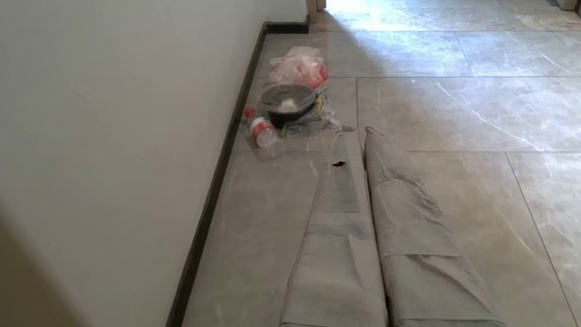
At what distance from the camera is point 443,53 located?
165.3cm

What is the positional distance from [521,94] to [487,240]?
26.23 inches

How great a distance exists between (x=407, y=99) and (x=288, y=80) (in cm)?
39.0

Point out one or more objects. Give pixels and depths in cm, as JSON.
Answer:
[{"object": "hallway floor", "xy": [533, 185], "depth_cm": 109.4}]

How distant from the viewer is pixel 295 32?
6.117ft

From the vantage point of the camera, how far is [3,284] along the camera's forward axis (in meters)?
0.229

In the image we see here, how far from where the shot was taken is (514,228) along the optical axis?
3.255 ft

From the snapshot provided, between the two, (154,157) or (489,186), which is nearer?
(154,157)

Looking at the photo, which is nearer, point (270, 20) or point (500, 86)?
point (500, 86)

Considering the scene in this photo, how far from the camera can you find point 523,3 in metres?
1.976

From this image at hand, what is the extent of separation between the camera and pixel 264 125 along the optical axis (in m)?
1.274

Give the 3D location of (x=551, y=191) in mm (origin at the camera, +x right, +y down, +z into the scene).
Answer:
(656, 70, 1073)

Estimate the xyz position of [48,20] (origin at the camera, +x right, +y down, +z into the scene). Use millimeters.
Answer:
(-271, -161, 522)

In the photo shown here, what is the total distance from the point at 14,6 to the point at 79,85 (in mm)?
128

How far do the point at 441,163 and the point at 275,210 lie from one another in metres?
0.468

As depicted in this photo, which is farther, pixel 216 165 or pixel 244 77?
pixel 244 77

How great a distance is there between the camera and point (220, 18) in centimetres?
122.3

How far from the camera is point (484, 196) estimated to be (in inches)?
42.47
